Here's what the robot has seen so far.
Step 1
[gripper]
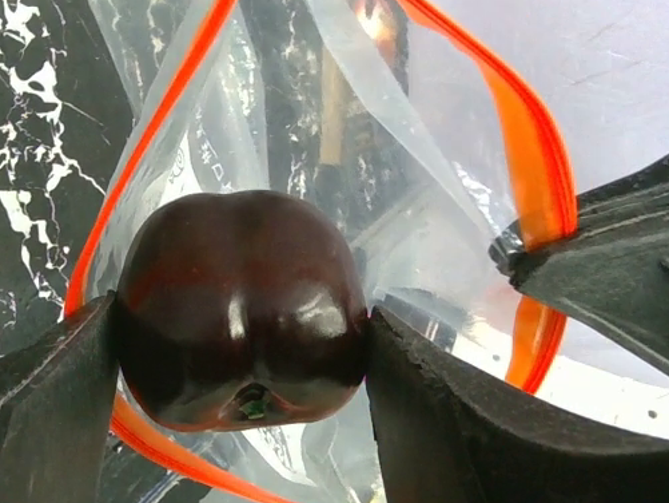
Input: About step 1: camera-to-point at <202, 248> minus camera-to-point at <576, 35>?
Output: -53 centimeters
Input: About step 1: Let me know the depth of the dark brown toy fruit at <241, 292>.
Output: 12 centimeters
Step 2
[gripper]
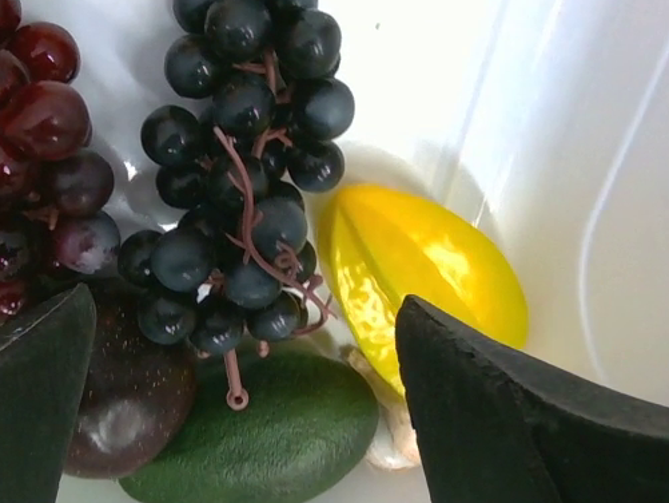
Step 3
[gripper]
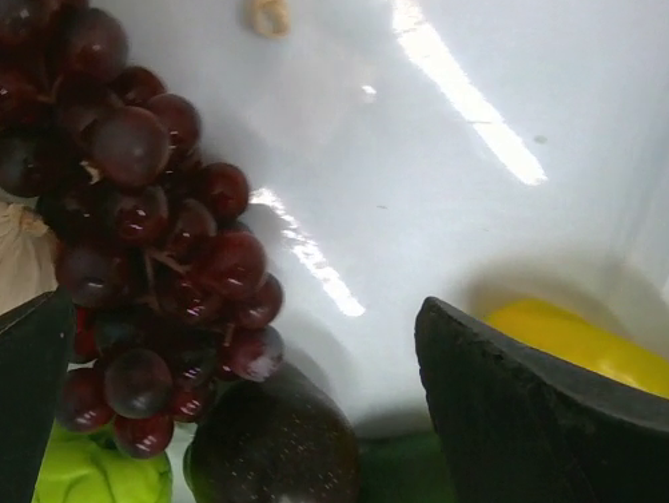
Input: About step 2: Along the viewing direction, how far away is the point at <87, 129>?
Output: 14 centimeters
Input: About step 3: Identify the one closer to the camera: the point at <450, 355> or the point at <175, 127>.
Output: the point at <450, 355>
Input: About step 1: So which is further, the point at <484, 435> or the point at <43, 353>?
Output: the point at <43, 353>
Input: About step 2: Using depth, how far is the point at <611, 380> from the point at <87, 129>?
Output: 18 centimeters
